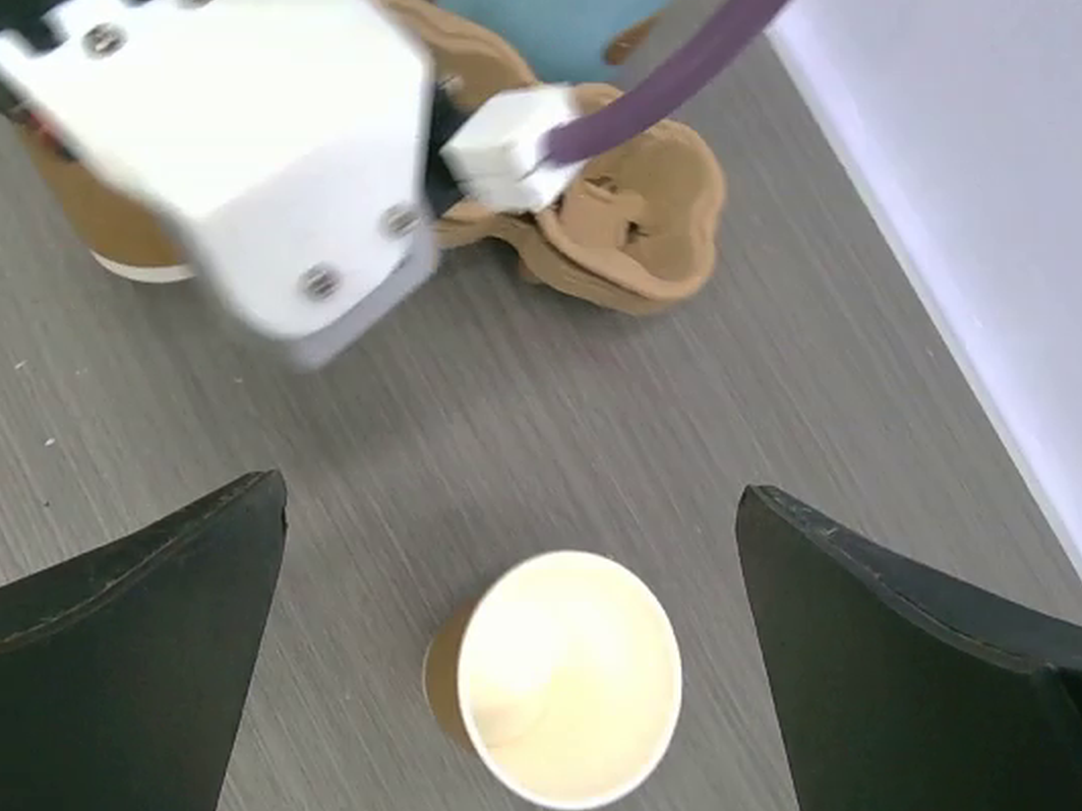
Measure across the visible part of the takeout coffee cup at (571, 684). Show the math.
True span ≈ 8.9 cm
Opposite edges: (482, 595), (654, 768)
Span in pixels = √((654 - 482)² + (768 - 595)²) = 244 px
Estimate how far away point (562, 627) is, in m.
0.354
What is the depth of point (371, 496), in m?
0.367
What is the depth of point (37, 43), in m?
0.135
